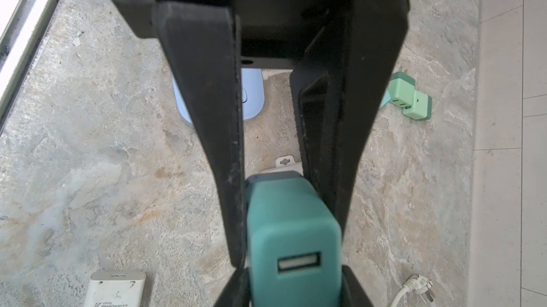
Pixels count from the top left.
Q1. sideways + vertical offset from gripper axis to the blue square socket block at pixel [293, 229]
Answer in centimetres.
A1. right: 0.1 cm, then up: 2.9 cm

